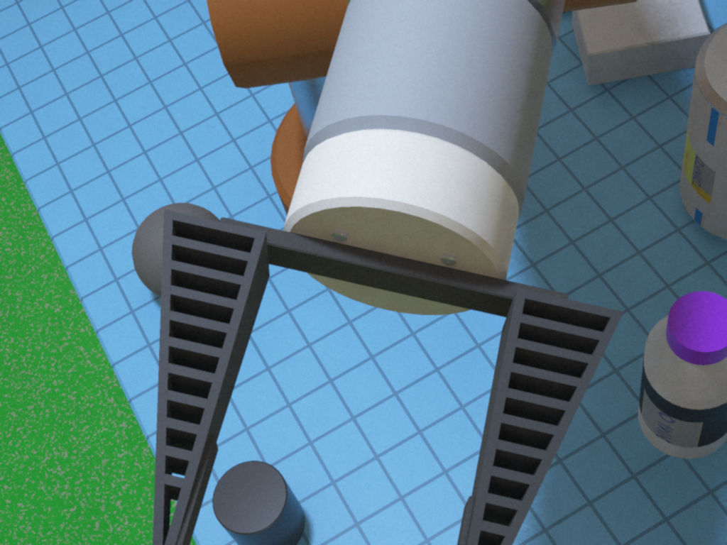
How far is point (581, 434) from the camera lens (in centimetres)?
58.2

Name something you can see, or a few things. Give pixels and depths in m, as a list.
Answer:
- bottle (686, 378): 0.501 m
- block (639, 38): 0.670 m

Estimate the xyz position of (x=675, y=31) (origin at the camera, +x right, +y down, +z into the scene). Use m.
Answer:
(0.185, -0.143, 0.668)

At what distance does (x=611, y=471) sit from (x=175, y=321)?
31.1 centimetres

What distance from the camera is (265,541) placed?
1.805ft

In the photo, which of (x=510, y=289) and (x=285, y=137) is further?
(x=285, y=137)

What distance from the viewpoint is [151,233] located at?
624 mm

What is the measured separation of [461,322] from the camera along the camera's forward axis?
0.626 m

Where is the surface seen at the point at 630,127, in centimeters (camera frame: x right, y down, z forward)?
(15.9, -8.7, 67.5)

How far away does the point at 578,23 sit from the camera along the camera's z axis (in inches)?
27.11

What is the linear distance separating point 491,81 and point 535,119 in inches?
1.03

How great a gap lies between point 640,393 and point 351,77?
27.4 centimetres

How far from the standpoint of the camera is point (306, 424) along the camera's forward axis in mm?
610

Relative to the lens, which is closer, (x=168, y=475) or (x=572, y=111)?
(x=168, y=475)

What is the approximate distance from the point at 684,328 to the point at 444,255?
0.625 ft

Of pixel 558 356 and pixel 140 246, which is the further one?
pixel 140 246

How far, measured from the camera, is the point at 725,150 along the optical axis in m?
0.560

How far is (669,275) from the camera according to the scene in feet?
2.034
